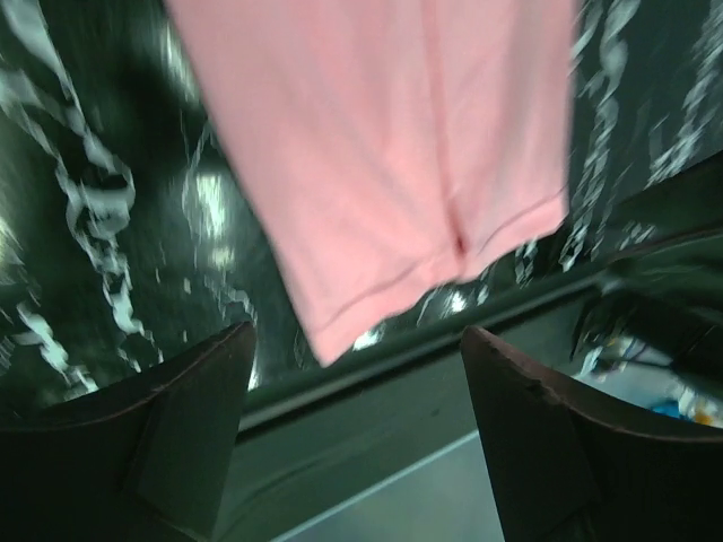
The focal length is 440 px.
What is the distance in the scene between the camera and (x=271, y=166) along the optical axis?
0.208 m

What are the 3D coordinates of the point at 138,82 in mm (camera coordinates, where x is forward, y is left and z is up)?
(168, 86, 74)

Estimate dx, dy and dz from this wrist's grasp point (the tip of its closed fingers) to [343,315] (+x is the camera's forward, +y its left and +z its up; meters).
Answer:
(0.118, 0.010, -0.005)

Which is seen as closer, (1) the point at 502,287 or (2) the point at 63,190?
(2) the point at 63,190

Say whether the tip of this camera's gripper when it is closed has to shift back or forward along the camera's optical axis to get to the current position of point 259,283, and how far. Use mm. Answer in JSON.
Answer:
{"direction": "forward", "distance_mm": 89}

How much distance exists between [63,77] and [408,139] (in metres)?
0.156

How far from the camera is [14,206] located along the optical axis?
16.6 centimetres

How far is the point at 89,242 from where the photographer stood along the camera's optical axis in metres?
0.185

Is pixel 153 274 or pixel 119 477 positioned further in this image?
pixel 153 274

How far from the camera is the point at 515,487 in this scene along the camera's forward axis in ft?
0.322

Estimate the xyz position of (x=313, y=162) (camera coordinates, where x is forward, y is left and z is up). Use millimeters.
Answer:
(217, 24, 56)

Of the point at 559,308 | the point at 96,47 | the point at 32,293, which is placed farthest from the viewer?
the point at 559,308

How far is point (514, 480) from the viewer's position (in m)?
0.099

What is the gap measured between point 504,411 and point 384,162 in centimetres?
16.3

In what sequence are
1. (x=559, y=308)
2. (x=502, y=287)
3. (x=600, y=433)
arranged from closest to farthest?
1. (x=600, y=433)
2. (x=502, y=287)
3. (x=559, y=308)

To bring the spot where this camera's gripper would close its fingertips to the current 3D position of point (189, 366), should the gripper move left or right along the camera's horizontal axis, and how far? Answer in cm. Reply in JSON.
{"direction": "left", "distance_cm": 3.7}

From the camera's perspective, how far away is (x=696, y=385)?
0.414 metres

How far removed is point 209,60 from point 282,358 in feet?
0.553

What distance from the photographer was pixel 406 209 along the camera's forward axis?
25.6cm

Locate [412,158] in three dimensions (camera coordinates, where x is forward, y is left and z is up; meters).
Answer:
(0.245, -0.028, 0.065)

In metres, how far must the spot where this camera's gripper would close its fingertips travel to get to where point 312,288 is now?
0.105

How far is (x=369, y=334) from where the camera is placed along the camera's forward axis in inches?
11.89

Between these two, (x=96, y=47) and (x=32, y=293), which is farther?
(x=32, y=293)

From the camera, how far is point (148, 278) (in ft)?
0.675

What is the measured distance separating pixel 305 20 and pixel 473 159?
0.128 metres

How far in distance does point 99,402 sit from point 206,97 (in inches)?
5.67

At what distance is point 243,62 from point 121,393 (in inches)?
5.82
